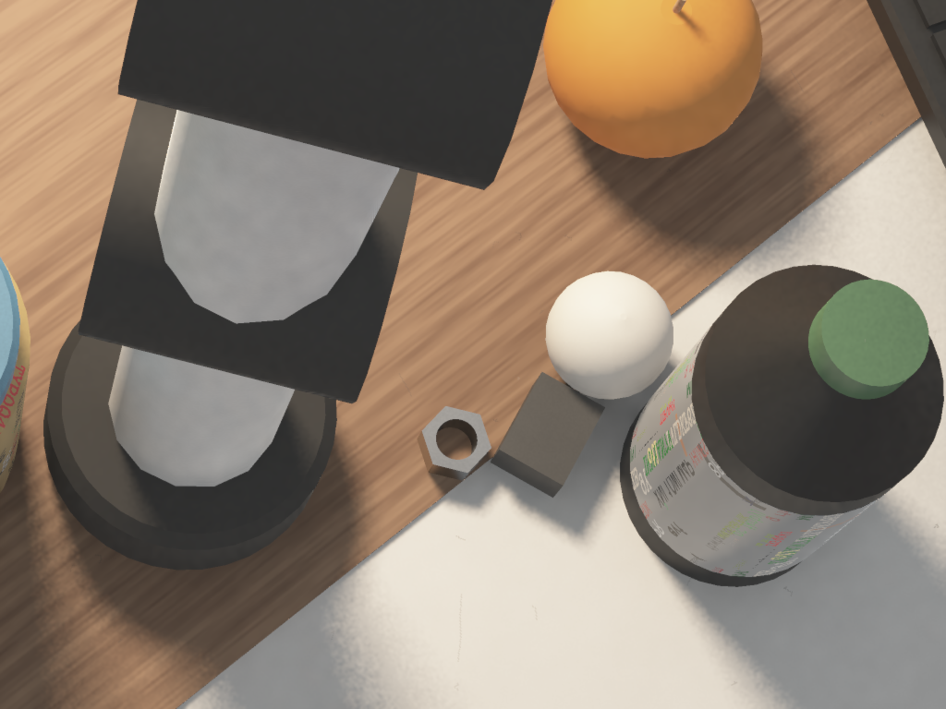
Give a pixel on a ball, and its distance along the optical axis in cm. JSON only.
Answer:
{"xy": [609, 335], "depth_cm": 97.0}

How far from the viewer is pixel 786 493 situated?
35.05 inches

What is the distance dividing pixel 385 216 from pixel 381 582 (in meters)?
0.227

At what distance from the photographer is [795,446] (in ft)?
2.888

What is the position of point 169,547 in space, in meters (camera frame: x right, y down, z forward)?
(-0.089, 0.057, 0.936)

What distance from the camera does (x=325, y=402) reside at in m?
0.952

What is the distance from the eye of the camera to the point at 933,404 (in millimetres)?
897

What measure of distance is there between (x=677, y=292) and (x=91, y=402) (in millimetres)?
198

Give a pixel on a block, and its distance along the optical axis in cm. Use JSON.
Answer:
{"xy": [548, 435], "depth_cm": 98.1}

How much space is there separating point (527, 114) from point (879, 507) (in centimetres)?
16.9

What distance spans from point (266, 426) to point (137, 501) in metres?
0.062

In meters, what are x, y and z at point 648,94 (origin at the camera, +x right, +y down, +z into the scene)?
(0.054, -0.080, 0.977)

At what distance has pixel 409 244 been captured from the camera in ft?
3.308

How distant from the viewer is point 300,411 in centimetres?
95.0

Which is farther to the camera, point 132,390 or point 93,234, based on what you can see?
point 93,234

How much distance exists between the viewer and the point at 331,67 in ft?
1.871

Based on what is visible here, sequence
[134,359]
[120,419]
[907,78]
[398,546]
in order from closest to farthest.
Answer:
1. [134,359]
2. [120,419]
3. [398,546]
4. [907,78]

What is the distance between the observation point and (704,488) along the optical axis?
0.925 m

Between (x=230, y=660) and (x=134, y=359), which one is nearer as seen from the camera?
(x=134, y=359)
